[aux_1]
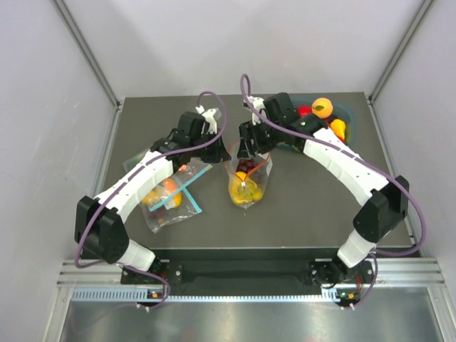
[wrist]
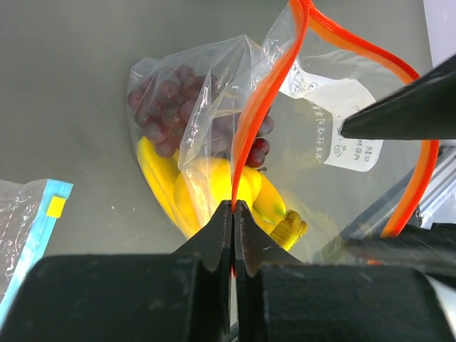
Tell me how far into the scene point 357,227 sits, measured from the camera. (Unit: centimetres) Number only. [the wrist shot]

50.0

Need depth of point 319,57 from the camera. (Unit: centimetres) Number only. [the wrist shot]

40.9

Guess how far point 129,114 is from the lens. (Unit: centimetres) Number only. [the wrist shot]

29.1

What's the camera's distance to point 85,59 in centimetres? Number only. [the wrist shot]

26.7

